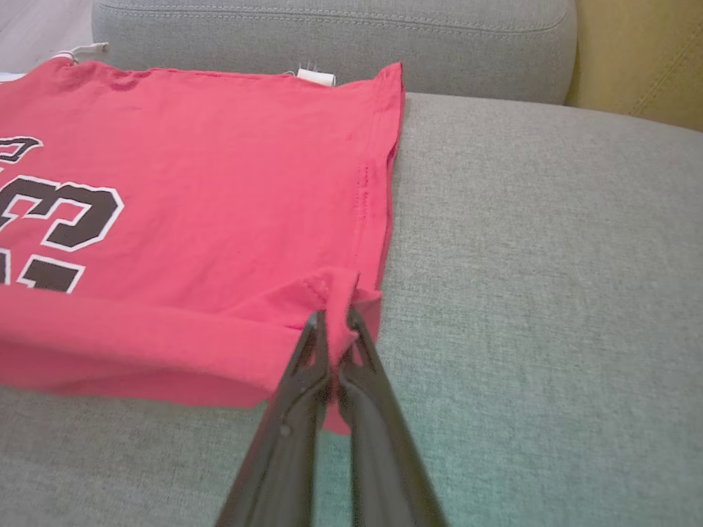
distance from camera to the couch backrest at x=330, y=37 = 14.7 inches
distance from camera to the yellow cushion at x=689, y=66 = 12.1 inches
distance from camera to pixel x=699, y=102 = 12.6 inches
